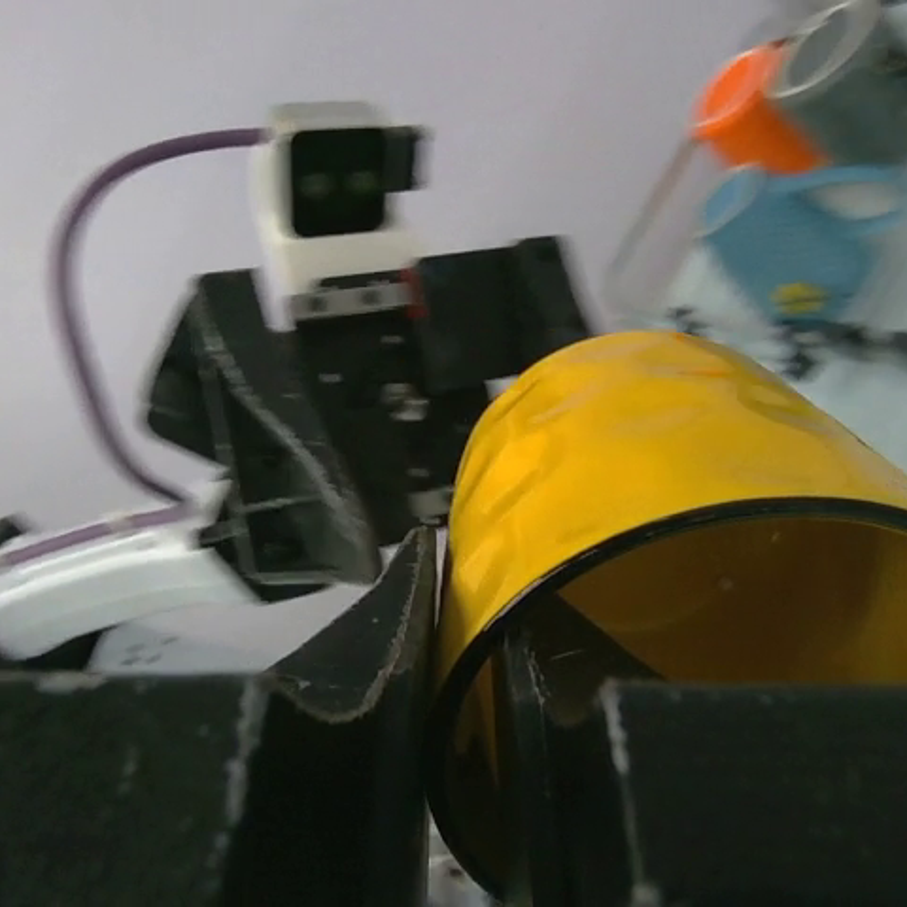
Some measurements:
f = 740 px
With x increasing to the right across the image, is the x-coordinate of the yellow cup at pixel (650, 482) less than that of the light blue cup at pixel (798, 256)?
yes
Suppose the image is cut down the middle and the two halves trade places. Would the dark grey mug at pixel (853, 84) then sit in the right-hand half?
no
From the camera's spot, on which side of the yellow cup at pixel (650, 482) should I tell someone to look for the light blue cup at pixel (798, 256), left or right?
right
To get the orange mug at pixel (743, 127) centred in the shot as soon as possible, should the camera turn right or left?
right
